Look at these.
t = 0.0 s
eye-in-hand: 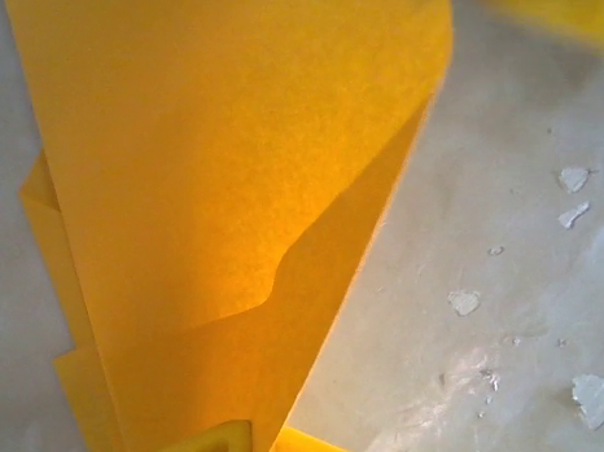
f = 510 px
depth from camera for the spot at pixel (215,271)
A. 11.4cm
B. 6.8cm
A. 11.4cm
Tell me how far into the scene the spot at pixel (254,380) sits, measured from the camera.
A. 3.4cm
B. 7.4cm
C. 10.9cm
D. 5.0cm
C. 10.9cm
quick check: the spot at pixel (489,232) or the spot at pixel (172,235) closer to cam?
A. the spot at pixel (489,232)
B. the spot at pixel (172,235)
B. the spot at pixel (172,235)
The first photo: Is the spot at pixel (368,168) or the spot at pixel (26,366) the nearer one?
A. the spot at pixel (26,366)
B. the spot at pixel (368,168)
A. the spot at pixel (26,366)
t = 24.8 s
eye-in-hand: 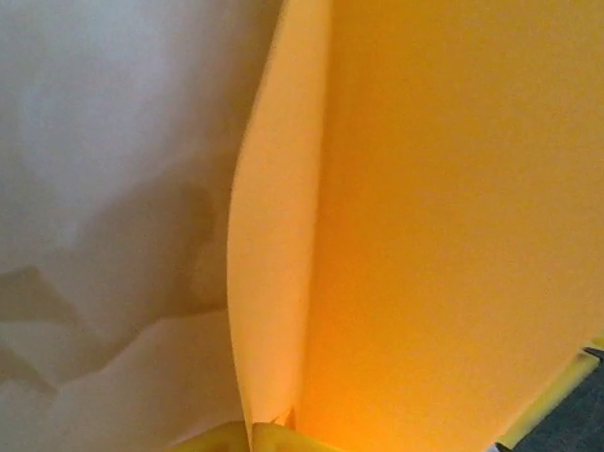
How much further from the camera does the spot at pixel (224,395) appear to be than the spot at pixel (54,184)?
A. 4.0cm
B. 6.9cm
A. 4.0cm
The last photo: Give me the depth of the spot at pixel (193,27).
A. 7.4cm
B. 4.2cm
A. 7.4cm
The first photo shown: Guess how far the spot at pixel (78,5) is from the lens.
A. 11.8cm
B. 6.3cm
A. 11.8cm
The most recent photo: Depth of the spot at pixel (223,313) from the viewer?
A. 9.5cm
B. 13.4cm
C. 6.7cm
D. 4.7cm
A. 9.5cm
